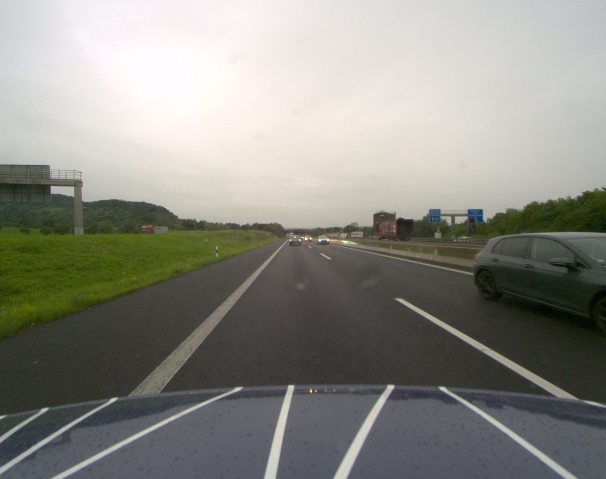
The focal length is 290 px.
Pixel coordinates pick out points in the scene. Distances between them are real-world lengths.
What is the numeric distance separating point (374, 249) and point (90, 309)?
74.0 ft

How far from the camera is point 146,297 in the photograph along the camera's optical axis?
331 inches

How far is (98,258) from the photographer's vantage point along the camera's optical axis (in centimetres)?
1518

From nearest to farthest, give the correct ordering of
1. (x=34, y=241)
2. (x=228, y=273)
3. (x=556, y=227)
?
(x=228, y=273), (x=34, y=241), (x=556, y=227)

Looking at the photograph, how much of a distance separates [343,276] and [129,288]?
25.1 ft

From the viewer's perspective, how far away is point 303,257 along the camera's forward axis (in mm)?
21183

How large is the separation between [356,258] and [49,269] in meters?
15.9

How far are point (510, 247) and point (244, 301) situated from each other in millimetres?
6104

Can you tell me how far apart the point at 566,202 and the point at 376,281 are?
250 ft

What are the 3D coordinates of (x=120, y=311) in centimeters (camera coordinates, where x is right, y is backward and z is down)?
(-437, -685, 171)

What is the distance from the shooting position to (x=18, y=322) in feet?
18.7

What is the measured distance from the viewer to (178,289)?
9719 mm

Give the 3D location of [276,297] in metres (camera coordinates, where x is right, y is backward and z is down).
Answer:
(-0.74, -8.04, 1.58)

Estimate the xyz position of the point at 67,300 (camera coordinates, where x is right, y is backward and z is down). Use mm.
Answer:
(-6524, -7892, 1689)

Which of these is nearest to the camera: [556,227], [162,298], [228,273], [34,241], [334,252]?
[162,298]

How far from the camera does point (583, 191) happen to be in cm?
6100

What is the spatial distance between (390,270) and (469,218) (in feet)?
251

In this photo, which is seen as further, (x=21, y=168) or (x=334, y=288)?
(x=21, y=168)

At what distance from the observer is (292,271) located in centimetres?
1380

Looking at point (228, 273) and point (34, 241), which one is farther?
point (34, 241)

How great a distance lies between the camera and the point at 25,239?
16.6 meters

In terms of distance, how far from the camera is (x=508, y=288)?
19.5 feet
